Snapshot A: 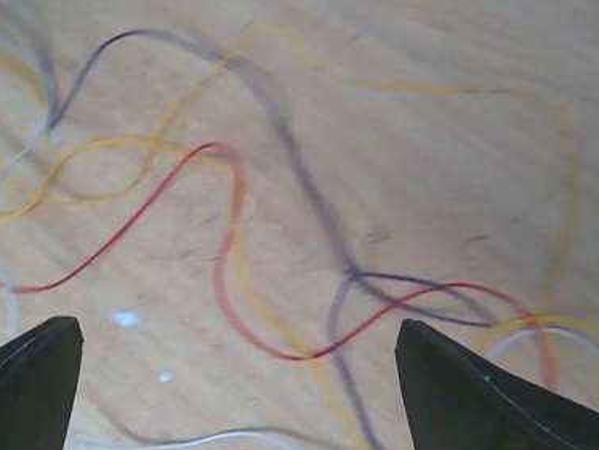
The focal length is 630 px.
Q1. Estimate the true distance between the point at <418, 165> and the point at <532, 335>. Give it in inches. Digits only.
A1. 3.7

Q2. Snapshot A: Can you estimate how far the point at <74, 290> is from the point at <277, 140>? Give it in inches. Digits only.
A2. 5.1

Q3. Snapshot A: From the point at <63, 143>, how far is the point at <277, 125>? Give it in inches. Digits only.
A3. 4.6

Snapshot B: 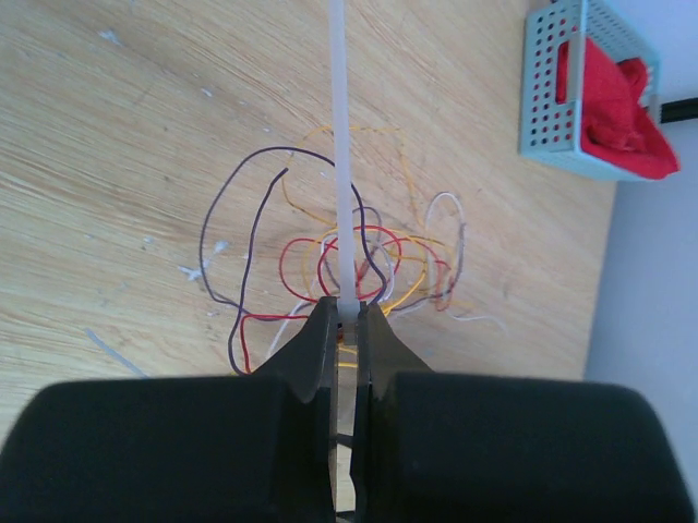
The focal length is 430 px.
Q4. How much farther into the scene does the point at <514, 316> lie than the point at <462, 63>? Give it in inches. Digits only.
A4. 4.0

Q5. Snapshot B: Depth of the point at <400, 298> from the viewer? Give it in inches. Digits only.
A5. 17.7

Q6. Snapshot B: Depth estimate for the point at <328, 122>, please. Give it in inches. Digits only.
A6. 14.9

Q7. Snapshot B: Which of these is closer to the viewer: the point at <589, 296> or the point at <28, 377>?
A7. point at <28, 377>

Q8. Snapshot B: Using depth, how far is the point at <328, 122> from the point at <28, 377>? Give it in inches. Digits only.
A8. 11.4

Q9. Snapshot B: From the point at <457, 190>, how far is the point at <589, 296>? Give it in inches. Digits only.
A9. 16.6

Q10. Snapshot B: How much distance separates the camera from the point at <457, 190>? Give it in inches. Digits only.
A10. 19.7

